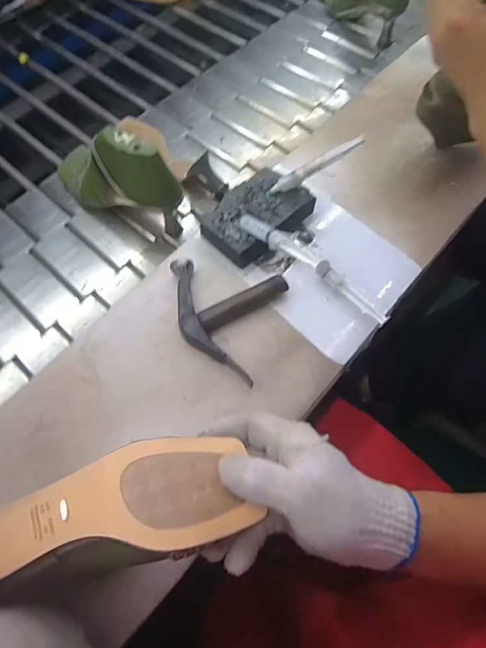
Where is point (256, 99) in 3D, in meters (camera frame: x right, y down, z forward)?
(0.024, -0.409, 0.748)

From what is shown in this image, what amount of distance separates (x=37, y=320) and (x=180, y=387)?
0.241 metres

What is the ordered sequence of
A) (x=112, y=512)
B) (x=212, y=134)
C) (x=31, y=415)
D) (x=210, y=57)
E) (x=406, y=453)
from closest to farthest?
(x=112, y=512)
(x=31, y=415)
(x=406, y=453)
(x=212, y=134)
(x=210, y=57)

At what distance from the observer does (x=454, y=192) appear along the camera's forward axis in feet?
1.864

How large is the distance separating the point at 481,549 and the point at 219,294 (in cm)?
36.3

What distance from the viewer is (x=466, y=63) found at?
0.387 meters

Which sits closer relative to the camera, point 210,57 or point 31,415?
point 31,415

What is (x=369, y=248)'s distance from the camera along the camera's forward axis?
0.533 metres

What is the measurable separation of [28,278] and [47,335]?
10.1 centimetres

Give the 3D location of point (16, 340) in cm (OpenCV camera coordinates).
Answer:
(-29.5, 2.1, 53.5)

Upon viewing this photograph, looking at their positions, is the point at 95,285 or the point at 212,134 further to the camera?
the point at 212,134

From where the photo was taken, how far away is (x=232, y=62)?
0.781 metres

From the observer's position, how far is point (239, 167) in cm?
66.5

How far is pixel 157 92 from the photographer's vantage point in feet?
2.500

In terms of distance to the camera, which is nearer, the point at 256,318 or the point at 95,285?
the point at 256,318

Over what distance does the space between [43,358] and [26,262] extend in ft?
0.524

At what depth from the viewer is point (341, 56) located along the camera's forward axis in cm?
82.3

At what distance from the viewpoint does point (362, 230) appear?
538 millimetres

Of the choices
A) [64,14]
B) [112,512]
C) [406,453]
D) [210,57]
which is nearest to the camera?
[112,512]

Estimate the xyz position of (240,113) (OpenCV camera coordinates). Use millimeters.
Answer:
(-4, -377, 735)

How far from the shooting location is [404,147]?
613 millimetres

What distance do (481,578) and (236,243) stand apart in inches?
16.21

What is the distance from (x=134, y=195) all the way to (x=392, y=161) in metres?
0.374
